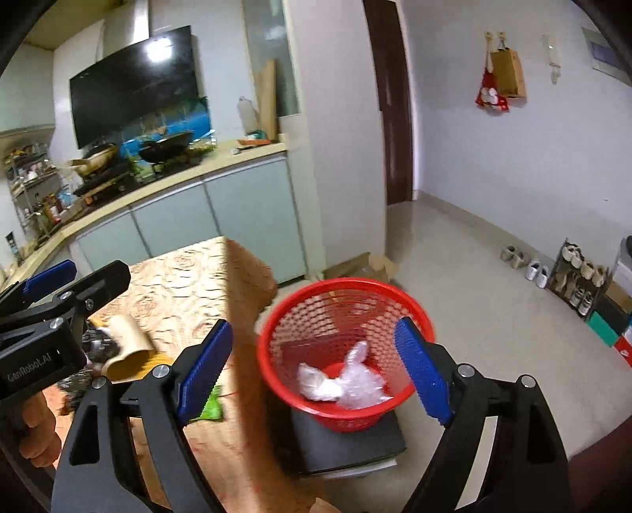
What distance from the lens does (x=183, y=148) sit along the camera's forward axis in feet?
3.323

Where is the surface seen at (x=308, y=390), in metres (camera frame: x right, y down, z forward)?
(-0.009, 0.209, 0.350)

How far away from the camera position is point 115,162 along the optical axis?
89.7 cm

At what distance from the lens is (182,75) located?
0.926 metres

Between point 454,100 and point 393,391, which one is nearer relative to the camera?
point 393,391

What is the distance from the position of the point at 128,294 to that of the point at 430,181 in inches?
90.57

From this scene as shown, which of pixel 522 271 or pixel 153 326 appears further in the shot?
pixel 522 271

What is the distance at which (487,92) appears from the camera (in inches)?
38.52

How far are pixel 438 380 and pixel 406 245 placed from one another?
1623mm

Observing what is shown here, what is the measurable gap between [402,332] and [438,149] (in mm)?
2160

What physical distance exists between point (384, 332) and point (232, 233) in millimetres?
908

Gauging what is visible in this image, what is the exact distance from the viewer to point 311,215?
39.67 inches

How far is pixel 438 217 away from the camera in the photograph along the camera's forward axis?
1852 mm

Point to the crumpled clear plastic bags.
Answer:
(344,385)

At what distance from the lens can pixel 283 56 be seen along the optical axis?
26.86 inches

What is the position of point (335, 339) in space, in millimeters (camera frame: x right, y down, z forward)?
(36, 134, 395)

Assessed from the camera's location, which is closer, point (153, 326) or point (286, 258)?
point (153, 326)

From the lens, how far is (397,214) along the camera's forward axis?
198.3cm

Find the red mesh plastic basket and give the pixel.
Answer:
[277, 351]
